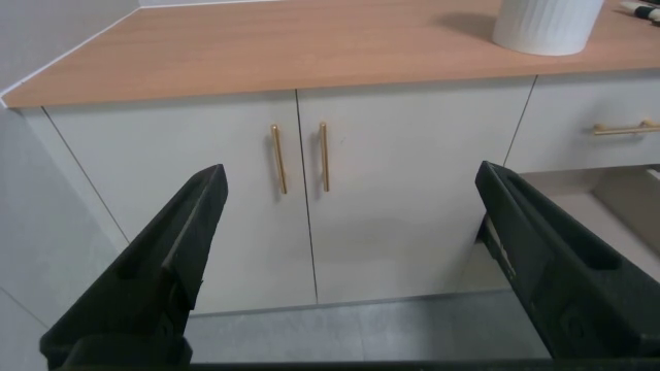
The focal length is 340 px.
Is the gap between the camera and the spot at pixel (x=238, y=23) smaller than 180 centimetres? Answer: Yes.
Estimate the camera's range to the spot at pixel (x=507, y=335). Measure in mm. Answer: 1001
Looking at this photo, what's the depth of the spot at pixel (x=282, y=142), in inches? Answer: 23.3
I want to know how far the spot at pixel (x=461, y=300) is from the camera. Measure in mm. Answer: 1080
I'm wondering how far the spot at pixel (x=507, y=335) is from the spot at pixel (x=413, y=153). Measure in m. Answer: 0.726
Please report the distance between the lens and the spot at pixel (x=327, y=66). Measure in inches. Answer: 21.3
